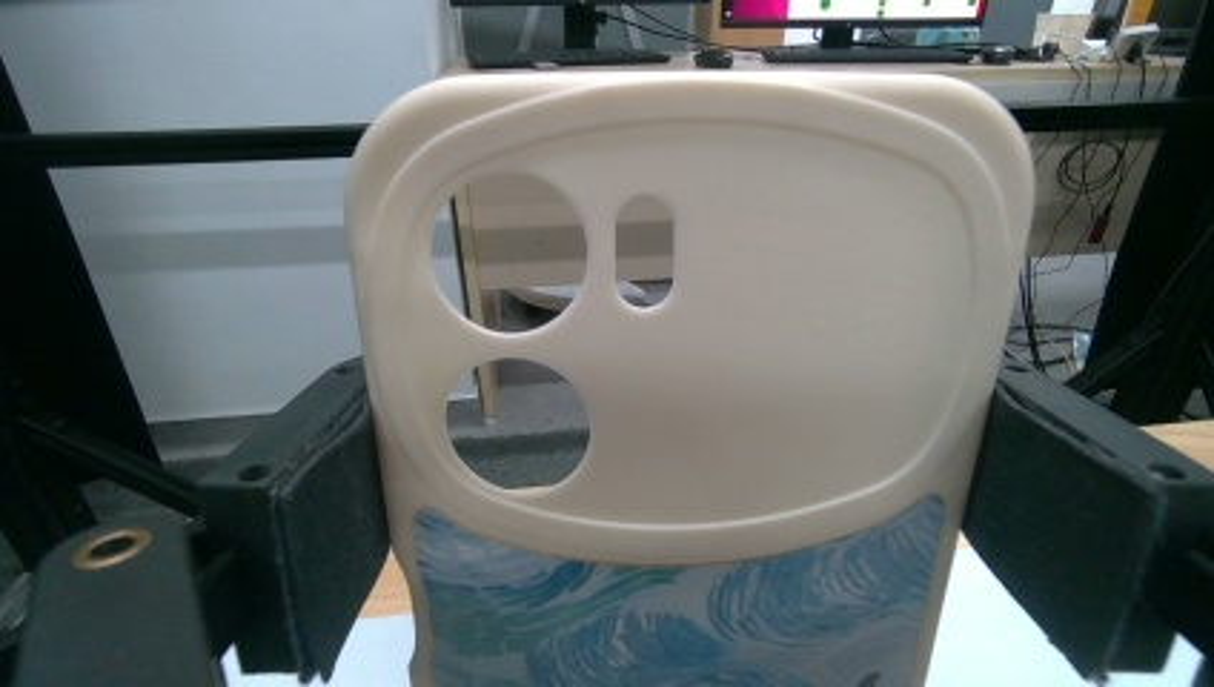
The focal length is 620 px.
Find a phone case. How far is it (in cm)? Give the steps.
Location: (688, 356)
Opposite edges: (367, 379), (994, 379)
Apparent span = 994 - 367 = 627 px
Real span ≈ 7.8 cm
Distance from the camera = focal length * real span / apparent span = 620 * 7.8 / 627 = 7.7 cm
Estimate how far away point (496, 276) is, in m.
1.323
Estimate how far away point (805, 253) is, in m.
0.071
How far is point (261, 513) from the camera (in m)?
0.062
